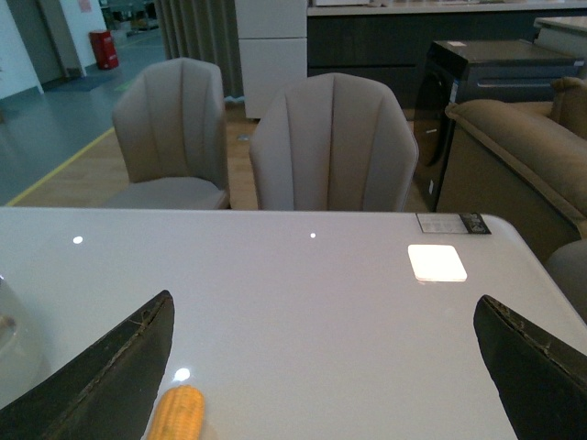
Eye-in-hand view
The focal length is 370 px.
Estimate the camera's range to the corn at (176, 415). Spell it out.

Thirty-seven centimetres

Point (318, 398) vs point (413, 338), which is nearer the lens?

Point (318, 398)

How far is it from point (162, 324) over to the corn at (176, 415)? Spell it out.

Thirty-four centimetres

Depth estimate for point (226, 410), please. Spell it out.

Forty-three centimetres

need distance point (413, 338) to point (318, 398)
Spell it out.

Seventeen centimetres

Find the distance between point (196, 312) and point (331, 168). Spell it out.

Sixty-two centimetres

